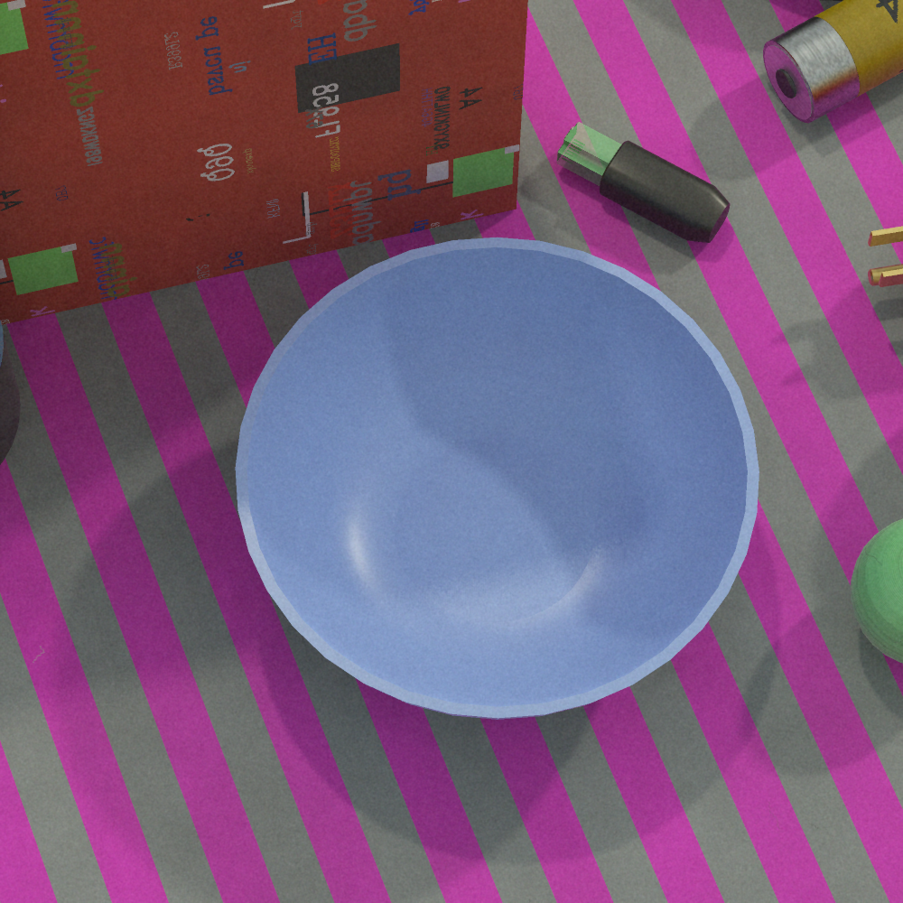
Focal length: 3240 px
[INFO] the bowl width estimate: 13 cm
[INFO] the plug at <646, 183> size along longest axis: 5 cm
